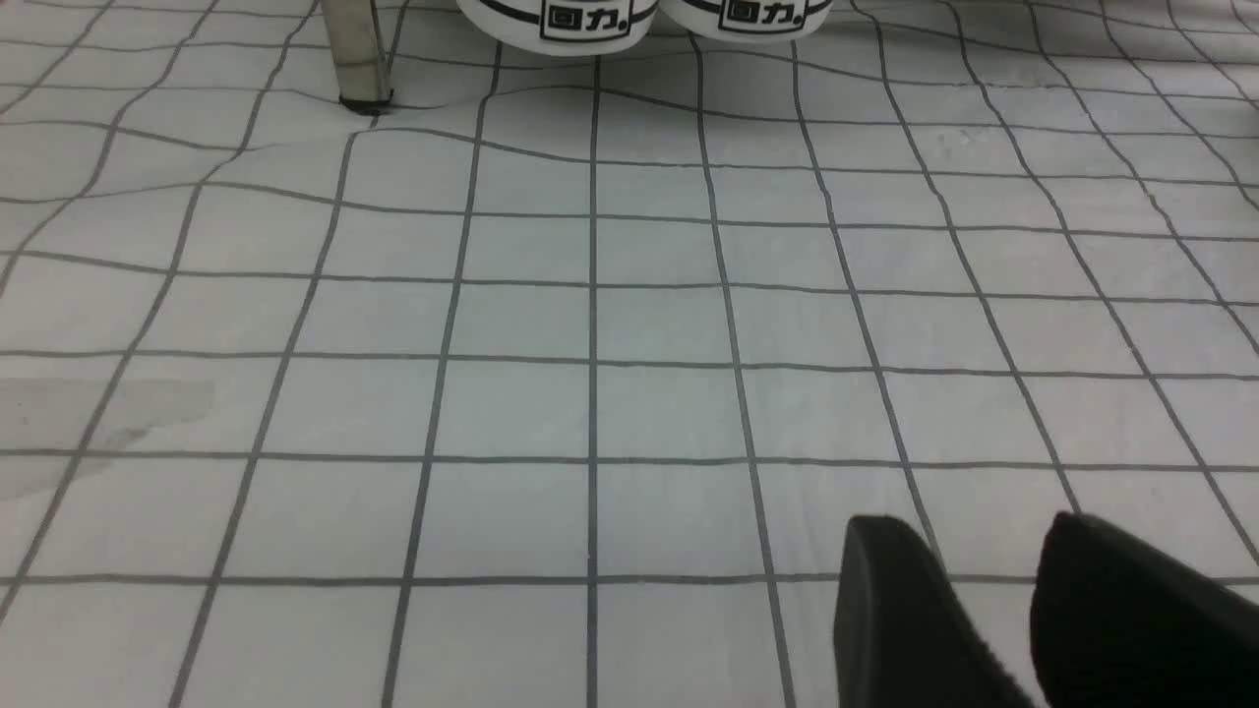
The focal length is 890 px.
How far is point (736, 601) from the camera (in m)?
0.233
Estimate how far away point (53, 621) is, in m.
0.217
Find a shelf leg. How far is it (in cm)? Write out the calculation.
Position in the image: (357, 49)
Endpoints: (332, 60), (383, 50)
Size in pixels = sqrt((383 - 332)**2 + (60 - 50)**2) = 52 px
Physical size ~ 2.1 cm
Distance from the camera = focal length * physical size / size in pixels = 890 * 2.1 / 52 = 35.9 cm
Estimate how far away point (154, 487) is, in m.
0.246
